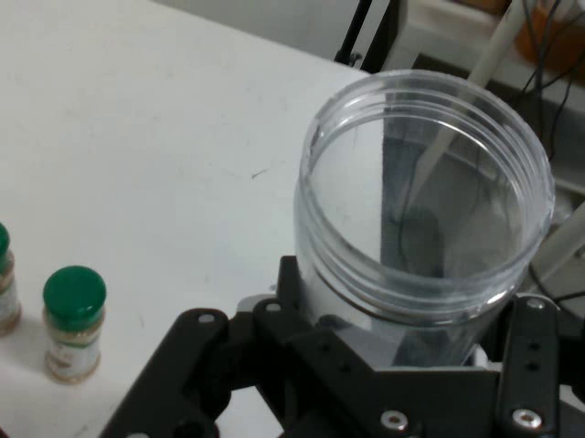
Please tell me the depth of pixel (74,375) as seen from the camera. -> roughly 0.397 m
How far off is pixel (74,375) from pixel (491,19)? -> roughly 1.186 m
Give me the depth of pixel (52,333). -> roughly 0.354 m
If I'm looking through this camera, how far away is pixel (217,228)? -> roughly 0.538 m
